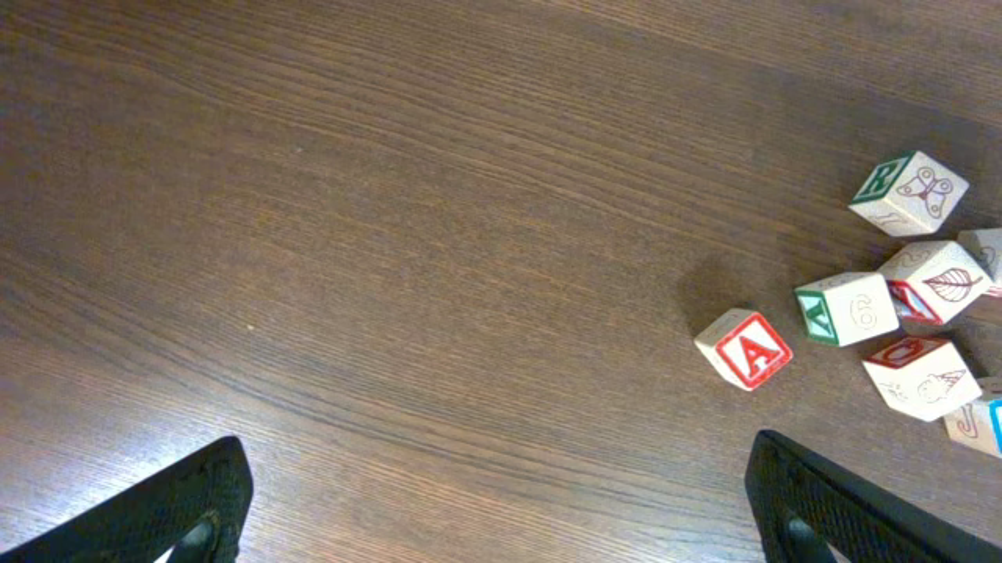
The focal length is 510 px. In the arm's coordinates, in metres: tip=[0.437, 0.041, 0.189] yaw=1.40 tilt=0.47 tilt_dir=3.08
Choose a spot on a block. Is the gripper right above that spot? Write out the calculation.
Block: at (910, 194)
Spot straight below the gripper: (518, 347)
Error right in the image ≈ 0.195 m
Error up in the image ≈ 0.082 m
Image right, in the arm's axes = (cos(yaw), sin(yaw)) = (cos(1.40), sin(1.40)) = (0.170, 0.985)
Image up, in the arm's axes = (-sin(yaw), cos(yaw)) = (-0.985, 0.170)
Move = error right × image right + error up × image up = 0.195 × (0.170, 0.985) + 0.082 × (-0.985, 0.170) = (-0.048, 0.206) m
New position = tip + move = (0.437, 0.041) + (-0.048, 0.206) = (0.389, 0.247) m
Length of the move = √((-0.048)² + 0.206²) = 0.212 m
Lined up (within 0.02 m)? 0.212 ≥ 0.02, so no
